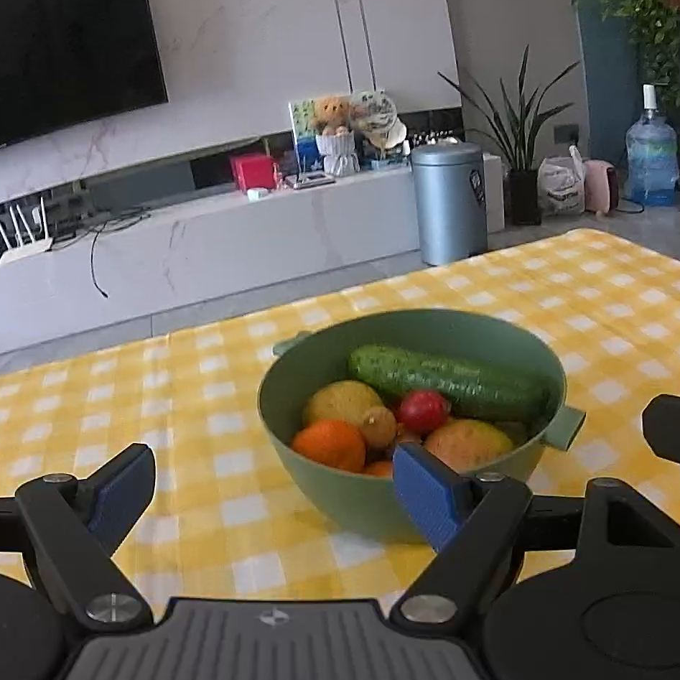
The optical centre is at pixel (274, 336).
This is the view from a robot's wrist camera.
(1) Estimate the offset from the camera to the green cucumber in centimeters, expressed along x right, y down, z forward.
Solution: (12.6, 4.0, 30.9)
